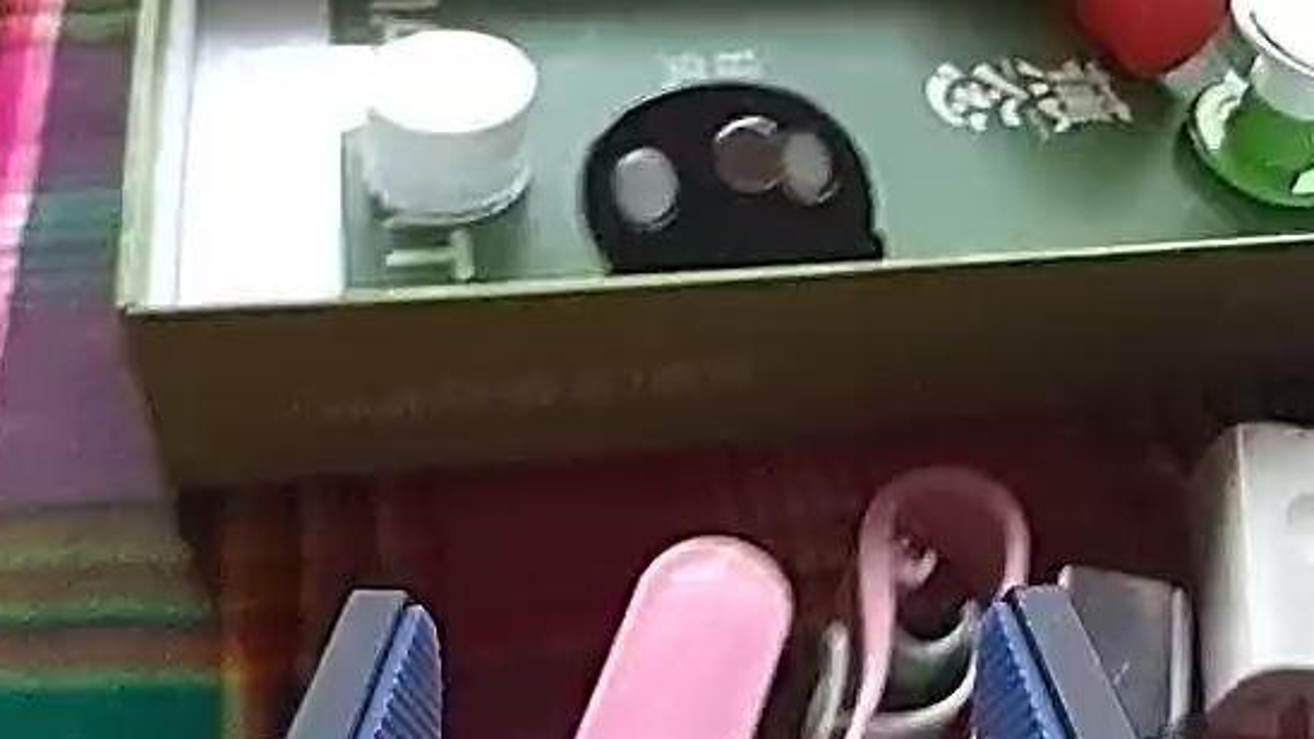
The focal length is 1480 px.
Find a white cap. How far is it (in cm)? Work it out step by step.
Pixel: (444, 118)
Endpoints: (430, 229), (455, 29)
Size in the image = √((455 − 430)² + (229 − 29)²) = 202 px
True size ≈ 3.2 cm
Distance from the camera = focal length × true size ÷ size in the image = 1480 × 3.2 ÷ 202 = 23.4 cm
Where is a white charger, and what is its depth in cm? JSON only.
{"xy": [1312, 613], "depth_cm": 17.4}
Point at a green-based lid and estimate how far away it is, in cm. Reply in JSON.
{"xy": [1288, 94], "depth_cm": 24.9}
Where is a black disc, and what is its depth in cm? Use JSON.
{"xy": [730, 178], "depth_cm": 21.4}
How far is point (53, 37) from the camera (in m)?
0.255
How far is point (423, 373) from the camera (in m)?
0.181
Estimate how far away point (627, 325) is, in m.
0.183
